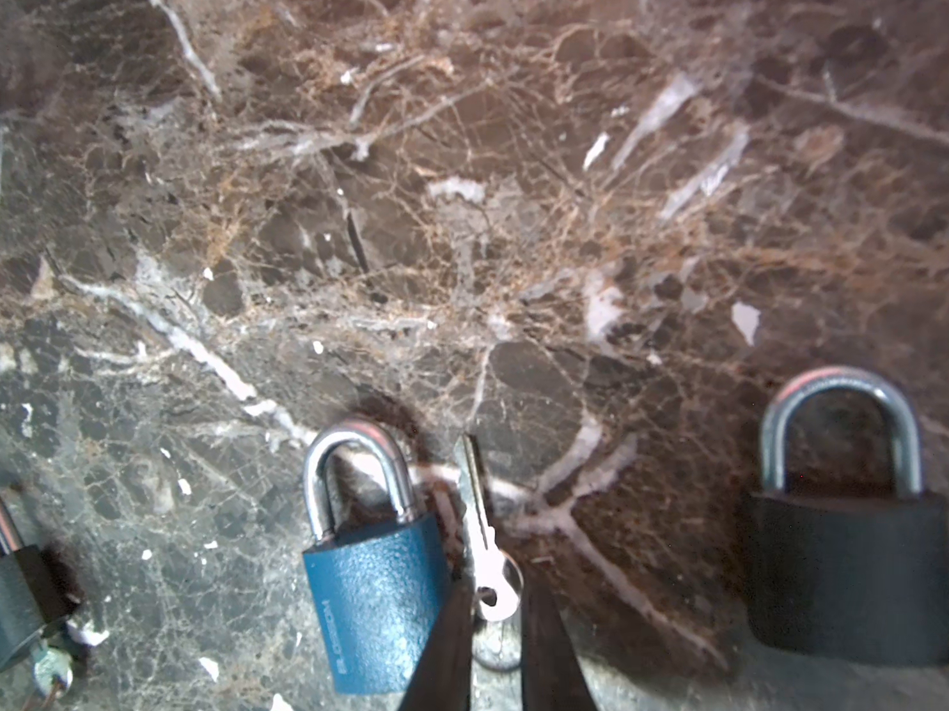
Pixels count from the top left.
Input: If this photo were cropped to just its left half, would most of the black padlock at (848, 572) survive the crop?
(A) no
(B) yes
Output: (A)
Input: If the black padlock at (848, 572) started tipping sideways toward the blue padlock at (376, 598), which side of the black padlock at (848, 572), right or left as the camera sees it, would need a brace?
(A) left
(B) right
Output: (A)
